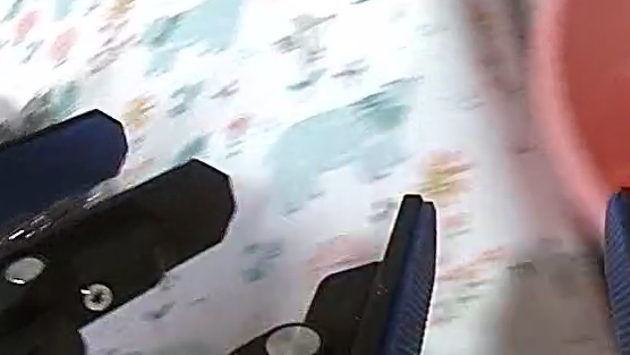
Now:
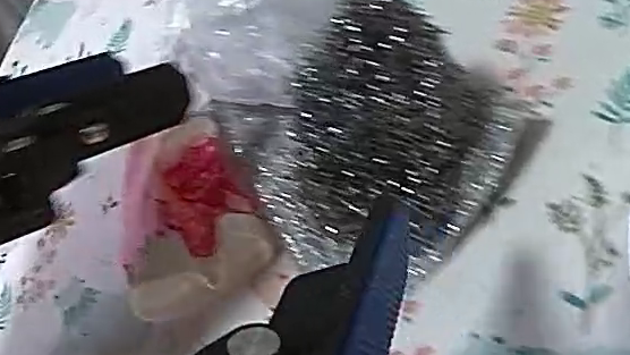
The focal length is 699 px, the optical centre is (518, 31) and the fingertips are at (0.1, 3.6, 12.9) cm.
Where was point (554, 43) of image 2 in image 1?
[143, 135]
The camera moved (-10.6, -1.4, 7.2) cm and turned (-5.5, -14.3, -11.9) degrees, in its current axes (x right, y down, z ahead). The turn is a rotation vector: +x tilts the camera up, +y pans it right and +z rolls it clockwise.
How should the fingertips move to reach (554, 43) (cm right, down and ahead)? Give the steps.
Match in image 1: (143, 135)
Lens distortion: too large to triangulate
Depth: about 23.0 cm
Right of the camera = (x - centre x) * depth / focal length = (554 - 518) * 23.0 / 699 = 1.2 cm
Down from the camera = (y - centre y) * depth / focal length = (43 - 31) * 23.0 / 699 = 0.4 cm
From the fingertips = (right, down, depth) - fingertips = (1.2, 0.4, 23.0) - (0.1, 3.6, 12.9) = (1.1, -3.2, 10.1) cm
Would closing now pinch that exact spot? no
